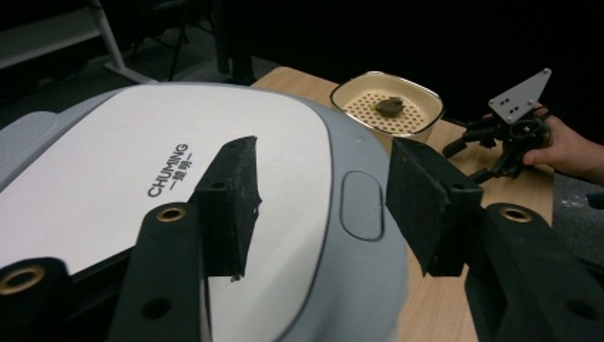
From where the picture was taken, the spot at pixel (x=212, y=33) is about 245 centimetres away.
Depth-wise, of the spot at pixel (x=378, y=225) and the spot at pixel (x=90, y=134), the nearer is the spot at pixel (x=378, y=225).
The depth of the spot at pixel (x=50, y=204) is 14 centimetres.
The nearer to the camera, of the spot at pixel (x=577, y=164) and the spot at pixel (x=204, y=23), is the spot at pixel (x=577, y=164).
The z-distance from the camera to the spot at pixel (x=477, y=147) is 57 centimetres.
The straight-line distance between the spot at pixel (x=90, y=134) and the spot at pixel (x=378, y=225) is 17 centimetres.
